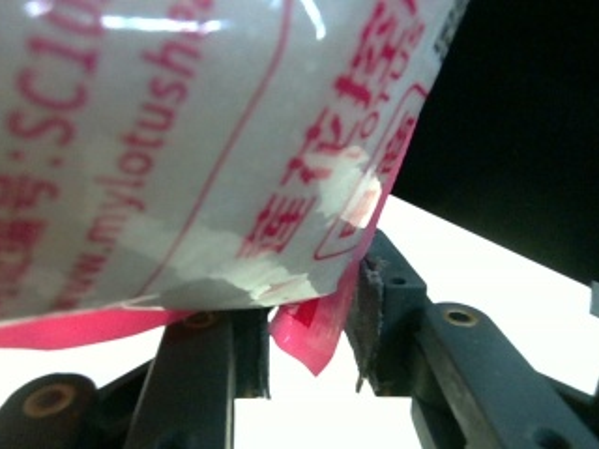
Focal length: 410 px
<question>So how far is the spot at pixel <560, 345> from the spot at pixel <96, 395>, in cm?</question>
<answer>Just about 22 centimetres.</answer>
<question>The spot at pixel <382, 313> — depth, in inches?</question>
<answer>Somewhere near 3 inches.</answer>
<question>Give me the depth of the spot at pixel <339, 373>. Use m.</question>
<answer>That's 0.16 metres.</answer>
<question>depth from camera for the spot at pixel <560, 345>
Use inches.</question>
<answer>Maybe 8 inches.</answer>
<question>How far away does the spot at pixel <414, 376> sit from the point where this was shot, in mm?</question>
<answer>I'd estimate 79 millimetres.</answer>
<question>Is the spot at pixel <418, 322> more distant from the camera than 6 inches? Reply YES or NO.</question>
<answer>NO</answer>
